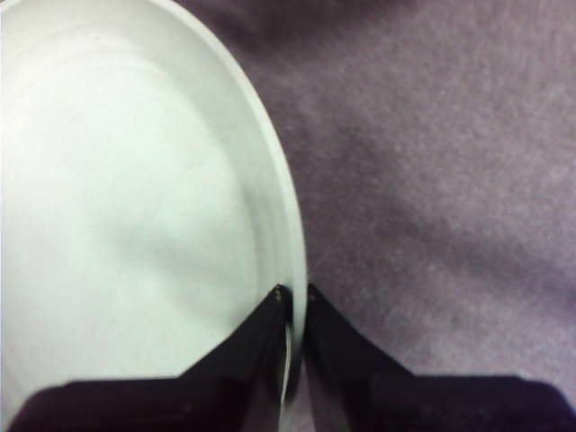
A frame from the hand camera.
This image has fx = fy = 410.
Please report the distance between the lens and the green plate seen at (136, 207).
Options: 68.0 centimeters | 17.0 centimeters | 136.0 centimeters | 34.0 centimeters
17.0 centimeters
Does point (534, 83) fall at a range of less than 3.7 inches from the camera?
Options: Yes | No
No
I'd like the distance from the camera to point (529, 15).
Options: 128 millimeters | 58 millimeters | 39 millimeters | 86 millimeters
128 millimeters
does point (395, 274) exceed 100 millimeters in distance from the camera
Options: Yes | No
Yes
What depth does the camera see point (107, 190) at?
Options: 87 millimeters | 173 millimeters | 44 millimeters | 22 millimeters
173 millimeters
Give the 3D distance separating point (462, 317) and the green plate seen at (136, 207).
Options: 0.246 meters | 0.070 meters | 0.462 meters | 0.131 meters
0.131 meters
